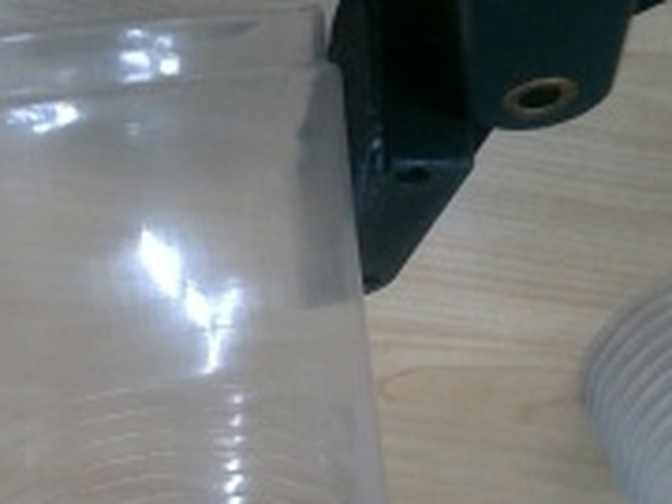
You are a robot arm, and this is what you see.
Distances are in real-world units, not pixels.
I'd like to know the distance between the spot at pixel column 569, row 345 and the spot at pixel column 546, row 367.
9 mm
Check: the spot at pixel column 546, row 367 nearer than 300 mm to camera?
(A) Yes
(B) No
A
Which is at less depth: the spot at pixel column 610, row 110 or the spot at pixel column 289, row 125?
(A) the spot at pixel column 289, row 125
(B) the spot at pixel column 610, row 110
A
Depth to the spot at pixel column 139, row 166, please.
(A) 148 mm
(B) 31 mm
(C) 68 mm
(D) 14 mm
C
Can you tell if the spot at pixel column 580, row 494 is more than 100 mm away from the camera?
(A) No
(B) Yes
B
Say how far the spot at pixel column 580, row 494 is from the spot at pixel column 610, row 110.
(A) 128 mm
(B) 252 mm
A
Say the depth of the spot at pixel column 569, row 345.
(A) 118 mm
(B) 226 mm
B
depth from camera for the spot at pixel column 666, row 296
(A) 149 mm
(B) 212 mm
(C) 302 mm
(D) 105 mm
B
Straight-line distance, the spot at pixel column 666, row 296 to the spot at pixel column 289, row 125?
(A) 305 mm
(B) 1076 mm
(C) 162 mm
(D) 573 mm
C
